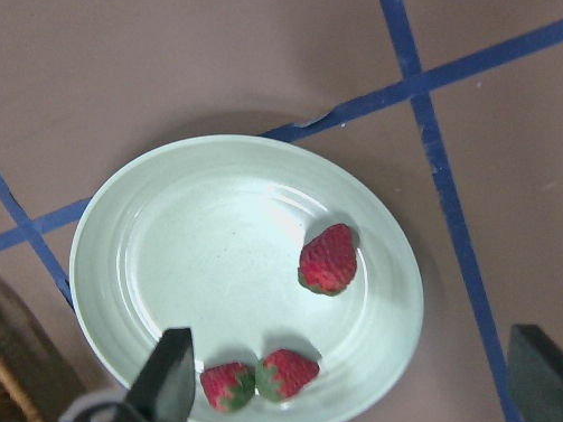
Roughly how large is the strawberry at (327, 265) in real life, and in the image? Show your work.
Physical size ≈ 3.5 cm
Edge pixels: (327, 227), (327, 294)
Apparent size = 294 - 227 = 67 px
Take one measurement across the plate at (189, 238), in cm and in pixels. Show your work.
Physical size ≈ 19.4 cm
Edge pixels: (96, 193), (399, 378)
Apparent size = √((399 - 96)² + (378 - 193)²) = 355 px
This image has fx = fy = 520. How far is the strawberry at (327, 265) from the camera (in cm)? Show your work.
Depth = focal length · physical size / apparent size = 520 · 3.5 / 67 = 27.2 cm
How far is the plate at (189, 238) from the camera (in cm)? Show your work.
Depth = focal length · physical size / apparent size = 520 · 19.4 / 355 = 28.4 cm
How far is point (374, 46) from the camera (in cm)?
24.9
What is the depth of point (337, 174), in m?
0.253
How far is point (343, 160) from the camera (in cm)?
27.4
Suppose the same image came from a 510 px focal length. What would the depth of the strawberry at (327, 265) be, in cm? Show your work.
Depth = focal length · physical size / apparent size = 510 · 3.5 / 67 = 26.6 cm
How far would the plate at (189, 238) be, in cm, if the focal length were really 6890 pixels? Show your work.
Depth = focal length · physical size / apparent size = 6890 · 19.4 / 355 = 376.5 cm
